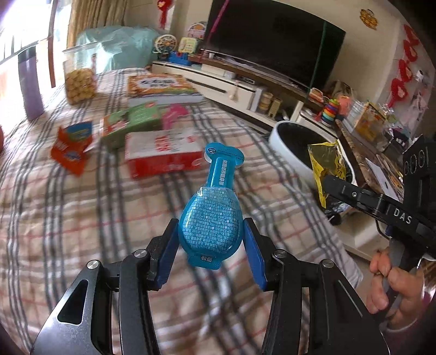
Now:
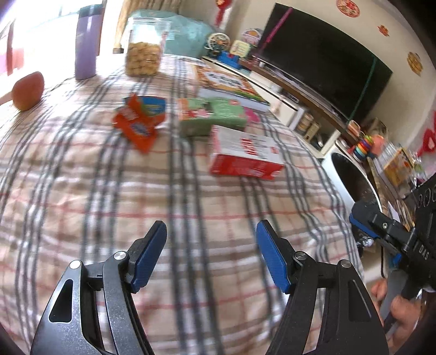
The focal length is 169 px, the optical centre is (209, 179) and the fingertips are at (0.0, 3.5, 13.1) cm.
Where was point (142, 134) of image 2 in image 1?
[75, 159]
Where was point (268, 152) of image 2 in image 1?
[183, 143]
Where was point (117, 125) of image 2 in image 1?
[54, 158]
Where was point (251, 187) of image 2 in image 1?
[173, 181]
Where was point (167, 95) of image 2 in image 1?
[102, 115]
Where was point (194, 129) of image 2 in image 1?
[116, 141]
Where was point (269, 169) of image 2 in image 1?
[187, 159]
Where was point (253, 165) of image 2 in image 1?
[168, 160]
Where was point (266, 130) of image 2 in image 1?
[196, 121]
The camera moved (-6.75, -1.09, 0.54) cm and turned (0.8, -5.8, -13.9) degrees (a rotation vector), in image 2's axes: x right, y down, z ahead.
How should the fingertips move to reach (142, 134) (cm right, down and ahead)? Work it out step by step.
Match in image 1: (75, 159)
Lens distortion: too large to triangulate
Depth by eye ~ 17.2 cm
Right of the camera ~ -7.4 cm
Down from the camera ~ -5.0 cm
Offset = (right, down, depth) - fingertips = (-7.4, -5.0, 17.2) - (0.0, 3.5, 13.1) = (-7.4, -8.5, 4.1) cm
Is that point where the fingertips would close? no
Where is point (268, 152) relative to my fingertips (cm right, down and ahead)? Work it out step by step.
Match in image 1: (183, 143)
Lens distortion: small
Without the rotation = (183, 143) rotated by (-0.8, 5.8, 13.9) degrees = (209, 143)
Parallax in x = 209 - 268 = -59 px
Pixels from centre = 209 - 209 = 0 px
Depth = (focal length * move right - pixels from centre * move ahead) / parallax = (169 * (-6.75) - 0 * 0.54) / (-59) = (-1140.75 - 0) / (-59) = -1140.75 / (-59) = 19.3 cm
Right of the camera ~ 7.0 cm
Down from the camera ~ -3.3 cm
Offset = (right, down, depth) - fingertips = (7.0, -3.3, 19.3) - (0.0, 3.5, 13.1) = (7.0, -6.8, 6.2) cm
Is that point where the fingertips would close? no
